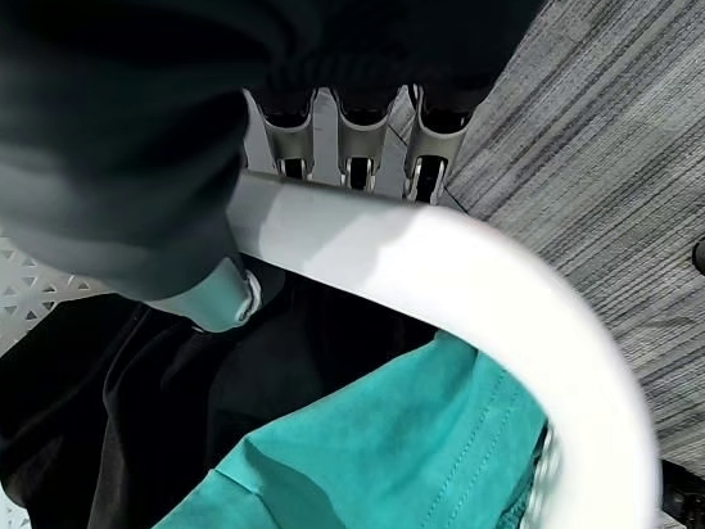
Input: the spot at x=267, y=460 or the spot at x=605, y=161 nearer to camera
Output: Looks like the spot at x=267, y=460.
Input: What is the Euclidean distance between the spot at x=194, y=516 and the spot at x=605, y=161? (in meters)
Output: Around 0.67 m, point to point.
Input: Depth check: is the spot at x=34, y=173 in front of the spot at x=615, y=412 from the camera's point of view?
Output: yep
Input: Along the viewing direction, how far away is the spot at x=194, y=516? (in meters)
Output: Close to 0.12 m.
Input: I'd like the distance from the camera to the spot at x=661, y=78. (in meters)
Output: 0.57 m from the camera.
Input: Does the spot at x=287, y=207 fall at a range of less than 0.2 m from the camera?
Output: yep
